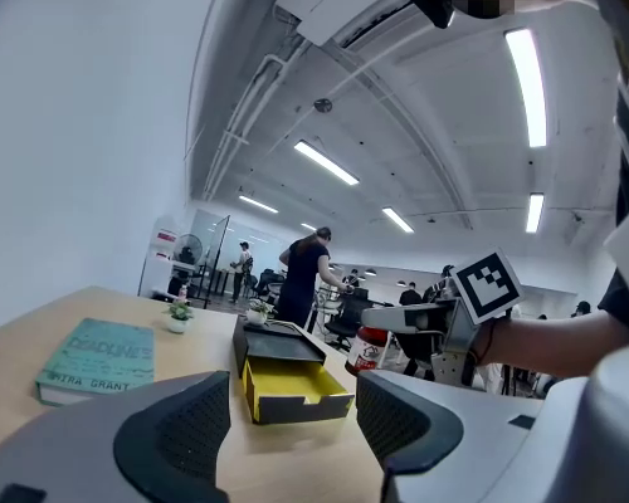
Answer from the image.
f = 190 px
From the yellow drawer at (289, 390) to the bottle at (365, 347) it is 0.23m.
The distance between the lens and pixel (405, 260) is 5.23m.
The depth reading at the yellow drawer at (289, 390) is 0.34m.
